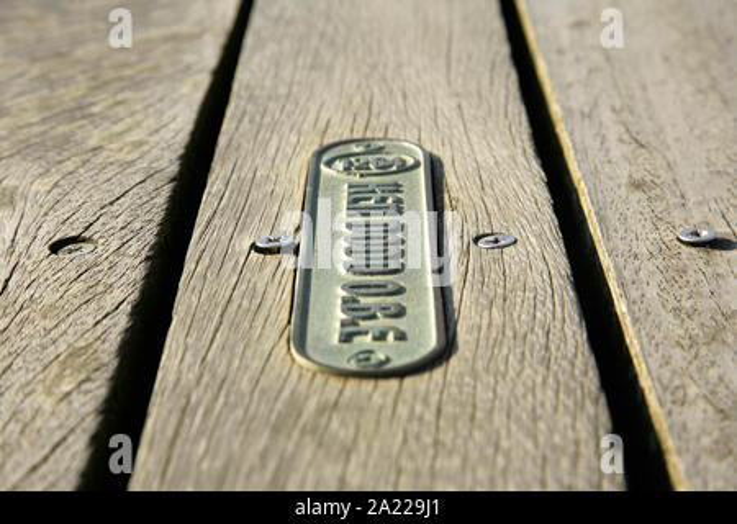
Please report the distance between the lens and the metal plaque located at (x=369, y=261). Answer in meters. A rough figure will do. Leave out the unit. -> 0.27
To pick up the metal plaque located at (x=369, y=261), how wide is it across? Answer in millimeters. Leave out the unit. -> 27
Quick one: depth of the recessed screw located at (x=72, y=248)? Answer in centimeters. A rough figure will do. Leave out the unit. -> 28
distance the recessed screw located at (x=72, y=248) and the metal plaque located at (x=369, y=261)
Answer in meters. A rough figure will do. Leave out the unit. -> 0.06
